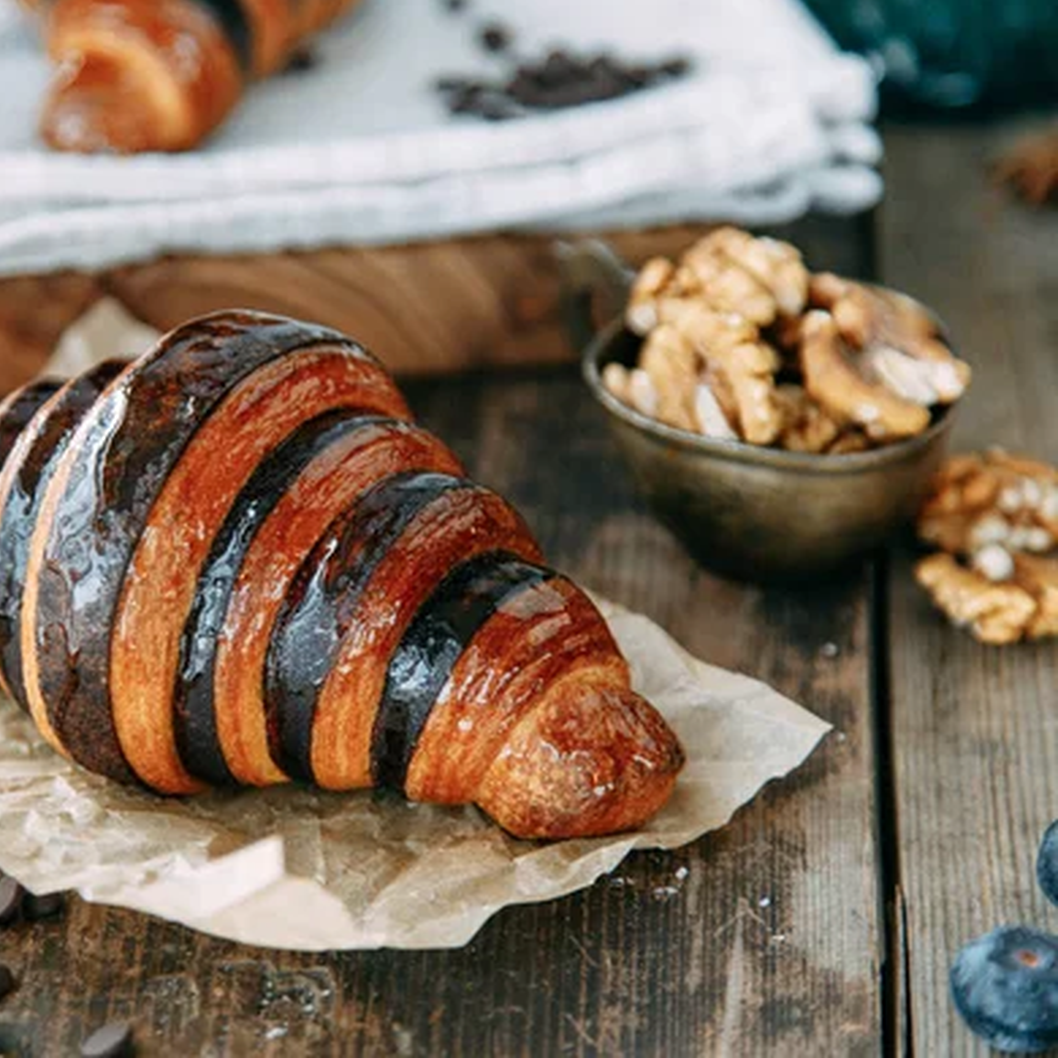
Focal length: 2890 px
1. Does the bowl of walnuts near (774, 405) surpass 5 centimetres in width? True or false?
True.
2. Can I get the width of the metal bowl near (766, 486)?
6.4 centimetres.
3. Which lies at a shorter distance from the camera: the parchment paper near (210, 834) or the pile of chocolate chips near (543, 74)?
The parchment paper.
